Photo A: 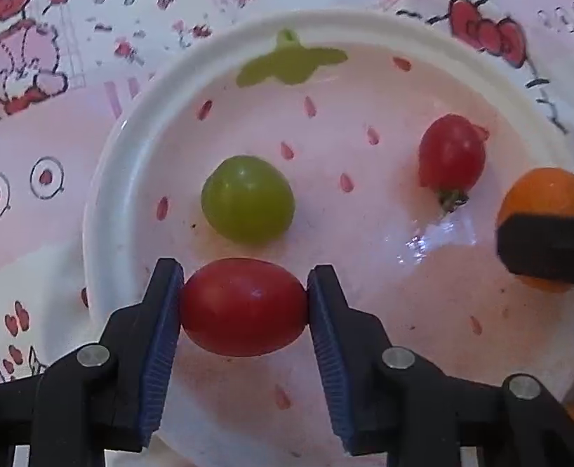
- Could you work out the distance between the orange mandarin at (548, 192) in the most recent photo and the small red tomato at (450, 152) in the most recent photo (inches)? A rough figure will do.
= 2
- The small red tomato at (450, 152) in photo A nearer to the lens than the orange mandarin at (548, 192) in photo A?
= nope
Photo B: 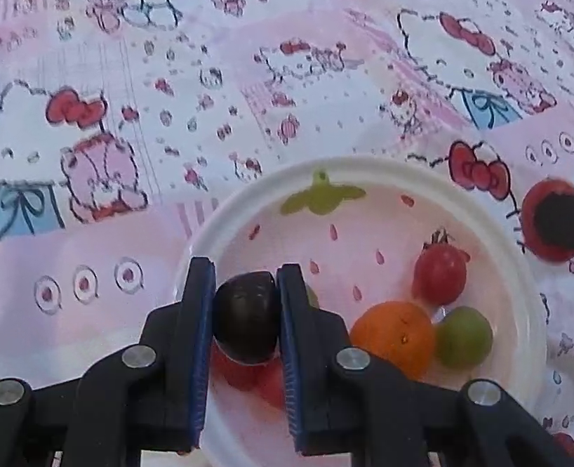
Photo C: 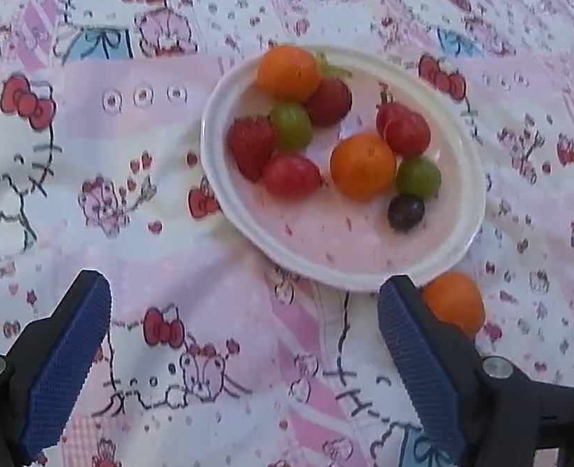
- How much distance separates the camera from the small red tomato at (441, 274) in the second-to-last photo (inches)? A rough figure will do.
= 9
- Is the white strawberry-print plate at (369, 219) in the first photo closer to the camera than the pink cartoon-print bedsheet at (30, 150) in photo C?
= yep
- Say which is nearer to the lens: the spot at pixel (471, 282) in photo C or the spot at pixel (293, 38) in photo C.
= spot at pixel (471, 282) in photo C
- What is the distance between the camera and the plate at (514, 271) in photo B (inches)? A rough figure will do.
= 9
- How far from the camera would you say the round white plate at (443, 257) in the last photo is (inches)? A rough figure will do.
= 10
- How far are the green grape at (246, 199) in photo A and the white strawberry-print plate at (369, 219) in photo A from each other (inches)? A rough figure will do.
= 2
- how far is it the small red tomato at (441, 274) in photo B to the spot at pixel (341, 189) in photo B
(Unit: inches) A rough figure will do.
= 3
